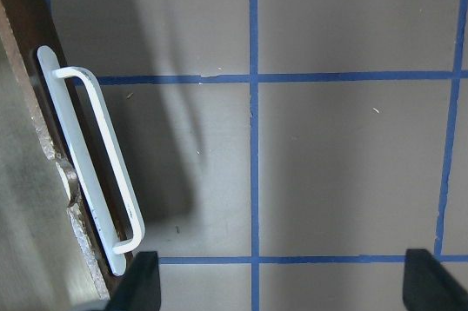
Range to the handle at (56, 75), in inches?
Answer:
Roughly 13.0 in.
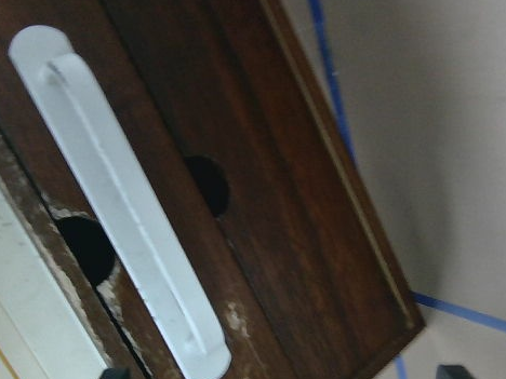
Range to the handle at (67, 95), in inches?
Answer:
Roughly 9.1 in.
